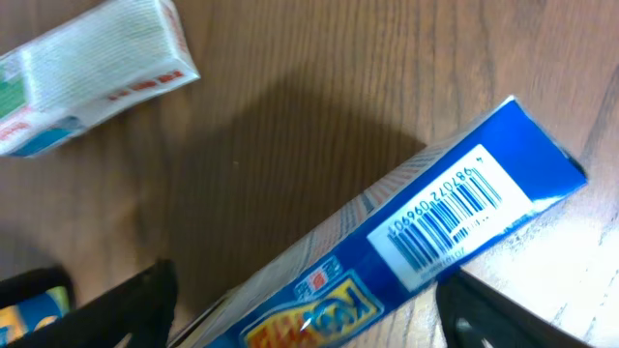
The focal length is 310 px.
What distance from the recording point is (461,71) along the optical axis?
16.5 cm

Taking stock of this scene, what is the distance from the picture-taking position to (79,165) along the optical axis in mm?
197

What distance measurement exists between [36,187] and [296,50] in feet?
0.620

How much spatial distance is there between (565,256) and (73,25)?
0.284m

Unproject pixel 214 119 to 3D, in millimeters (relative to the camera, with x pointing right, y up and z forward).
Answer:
(-54, 31, 184)

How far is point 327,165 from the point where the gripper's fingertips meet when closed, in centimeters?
9.1

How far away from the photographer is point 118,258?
19.5 cm

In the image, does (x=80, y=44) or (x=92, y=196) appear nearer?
(x=80, y=44)

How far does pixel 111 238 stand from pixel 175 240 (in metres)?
0.043

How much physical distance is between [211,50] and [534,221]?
0.663 ft

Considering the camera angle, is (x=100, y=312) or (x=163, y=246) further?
(x=163, y=246)

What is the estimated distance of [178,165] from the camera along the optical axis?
188 millimetres

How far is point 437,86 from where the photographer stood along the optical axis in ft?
0.549

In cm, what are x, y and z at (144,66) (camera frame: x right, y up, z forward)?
(-8.3, 5.4, 15.9)

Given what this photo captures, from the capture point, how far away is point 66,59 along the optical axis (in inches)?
6.41

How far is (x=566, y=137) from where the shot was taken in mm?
160

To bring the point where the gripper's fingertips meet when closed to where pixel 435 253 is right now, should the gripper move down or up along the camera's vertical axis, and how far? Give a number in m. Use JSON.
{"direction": "up", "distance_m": 0.016}

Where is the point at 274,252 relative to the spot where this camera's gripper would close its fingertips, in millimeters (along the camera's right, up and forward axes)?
(-19, -11, 86)

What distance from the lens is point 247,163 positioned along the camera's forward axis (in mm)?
182

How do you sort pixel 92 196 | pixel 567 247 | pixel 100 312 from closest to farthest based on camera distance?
1. pixel 100 312
2. pixel 567 247
3. pixel 92 196

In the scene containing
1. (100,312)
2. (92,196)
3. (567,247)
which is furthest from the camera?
(92,196)

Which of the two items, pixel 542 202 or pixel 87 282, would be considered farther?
pixel 87 282

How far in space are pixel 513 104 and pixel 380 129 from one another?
0.103 m

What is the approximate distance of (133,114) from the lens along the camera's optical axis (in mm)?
191

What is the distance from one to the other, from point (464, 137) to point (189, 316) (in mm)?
187

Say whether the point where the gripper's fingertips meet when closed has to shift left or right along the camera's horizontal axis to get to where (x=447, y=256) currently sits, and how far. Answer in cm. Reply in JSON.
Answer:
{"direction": "right", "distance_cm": 3.2}

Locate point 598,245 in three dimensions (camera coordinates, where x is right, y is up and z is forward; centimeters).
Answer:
(15.0, -3.7, 16.0)
